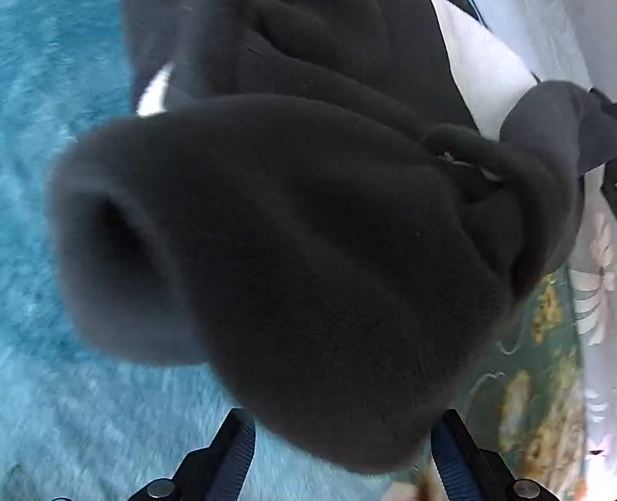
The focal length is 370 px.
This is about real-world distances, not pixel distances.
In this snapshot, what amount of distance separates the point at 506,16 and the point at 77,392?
1.736ft

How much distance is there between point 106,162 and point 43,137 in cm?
7.1

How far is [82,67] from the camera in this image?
0.115 metres

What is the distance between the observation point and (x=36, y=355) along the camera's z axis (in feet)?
0.327

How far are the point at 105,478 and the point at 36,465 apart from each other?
0.029m

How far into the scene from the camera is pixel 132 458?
112mm

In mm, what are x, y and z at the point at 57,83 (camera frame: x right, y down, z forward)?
(-96, -69, 110)

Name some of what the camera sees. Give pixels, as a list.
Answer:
- dark grey fleece garment (309, 230)
- white panel (485, 54)

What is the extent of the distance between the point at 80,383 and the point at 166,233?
0.079 m

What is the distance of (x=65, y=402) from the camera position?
0.103 meters

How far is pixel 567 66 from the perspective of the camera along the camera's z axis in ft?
1.536

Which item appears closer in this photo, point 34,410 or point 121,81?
point 34,410

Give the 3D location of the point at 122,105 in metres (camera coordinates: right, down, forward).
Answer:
(-0.072, -0.058, 0.124)

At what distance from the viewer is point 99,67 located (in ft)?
0.389

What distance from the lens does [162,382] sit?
12.5 cm

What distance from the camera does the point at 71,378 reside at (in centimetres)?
10.6
